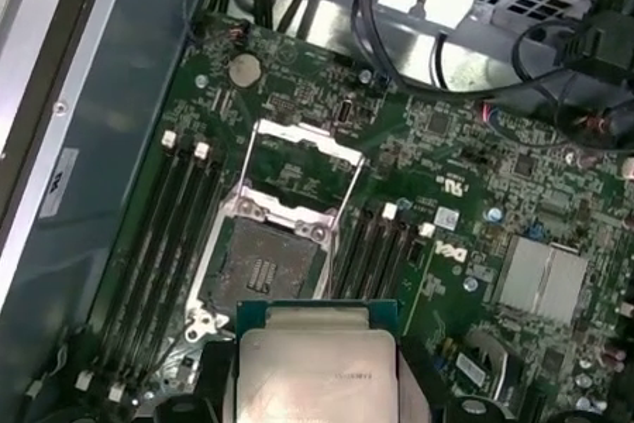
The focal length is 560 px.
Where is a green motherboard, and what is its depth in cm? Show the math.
Pixel: (502, 241)
Edge pixels: (135, 184), (605, 341)
Apparent span = √((605 − 135)² + (341 − 184)²) = 496 px
True span ≈ 29.9 cm
Depth = focal length × true span / apparent span = 560 × 29.9 / 496 = 33.8 cm
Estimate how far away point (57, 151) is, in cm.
19.2
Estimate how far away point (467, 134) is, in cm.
34.3
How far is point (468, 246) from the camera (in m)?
0.338
